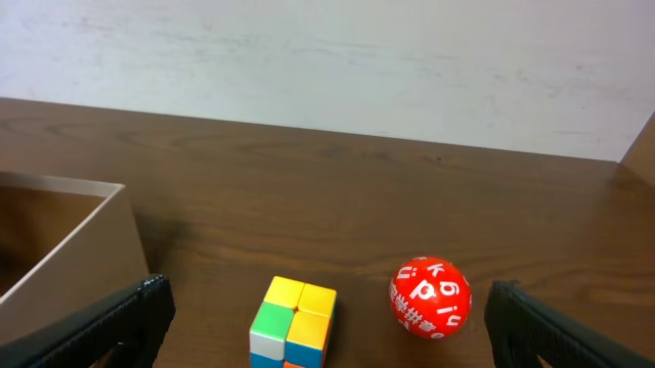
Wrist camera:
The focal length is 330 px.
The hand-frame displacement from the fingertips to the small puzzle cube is 0.021 m to the left, 0.104 m down and 0.086 m forward.
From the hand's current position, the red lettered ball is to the right.
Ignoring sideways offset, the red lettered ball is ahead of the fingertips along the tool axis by 0.113 m.
